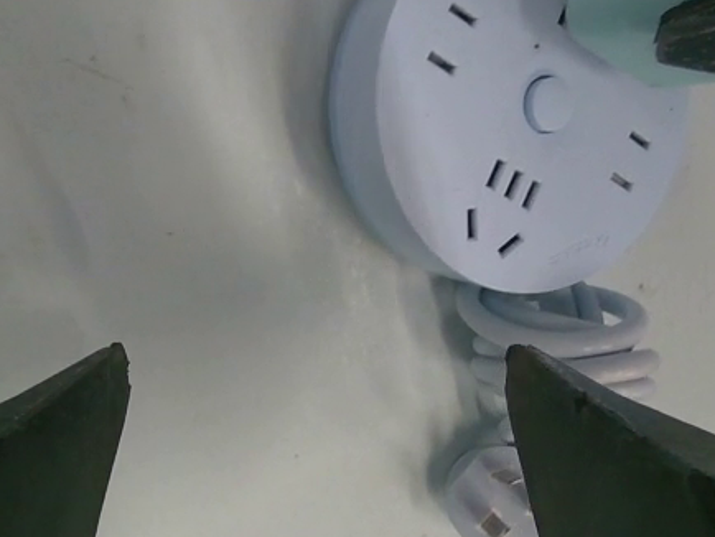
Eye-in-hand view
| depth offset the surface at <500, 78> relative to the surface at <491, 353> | -3.5 cm. |
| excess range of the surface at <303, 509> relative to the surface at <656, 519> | 12.3 cm. |
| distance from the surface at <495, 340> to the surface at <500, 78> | 7.0 cm. |
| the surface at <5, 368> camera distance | 15.8 cm. |
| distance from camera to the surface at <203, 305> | 17.6 cm. |
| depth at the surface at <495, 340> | 18.3 cm. |
